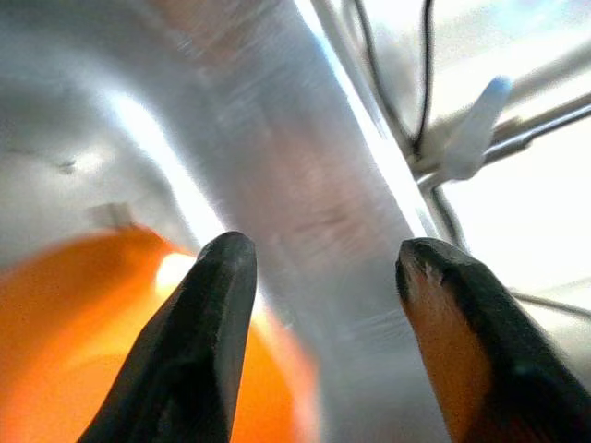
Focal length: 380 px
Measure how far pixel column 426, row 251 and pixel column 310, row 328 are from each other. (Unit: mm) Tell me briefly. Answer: roughly 273 mm
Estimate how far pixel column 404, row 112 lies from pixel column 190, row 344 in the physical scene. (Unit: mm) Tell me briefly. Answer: About 326 mm apart.
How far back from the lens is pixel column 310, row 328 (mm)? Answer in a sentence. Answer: That's 343 mm.
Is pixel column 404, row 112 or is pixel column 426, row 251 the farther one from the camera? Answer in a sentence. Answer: The more distant is pixel column 404, row 112.
